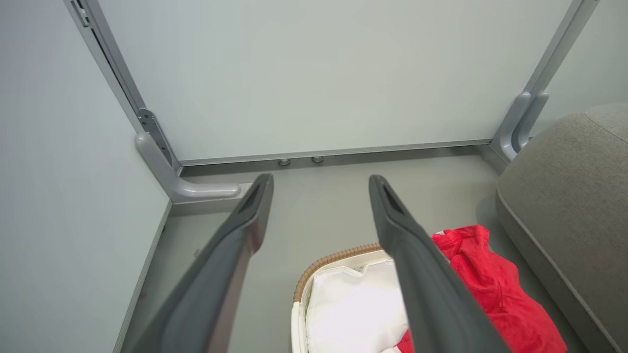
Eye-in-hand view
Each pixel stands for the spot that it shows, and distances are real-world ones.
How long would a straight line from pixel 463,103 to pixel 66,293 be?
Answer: 0.848 m
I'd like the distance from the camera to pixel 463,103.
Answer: 0.629 m
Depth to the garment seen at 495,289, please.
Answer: 0.314 m
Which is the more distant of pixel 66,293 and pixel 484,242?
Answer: pixel 484,242
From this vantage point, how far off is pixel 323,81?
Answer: 0.538 m
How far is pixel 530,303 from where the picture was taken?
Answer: 0.295 m
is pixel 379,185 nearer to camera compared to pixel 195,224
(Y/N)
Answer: Y
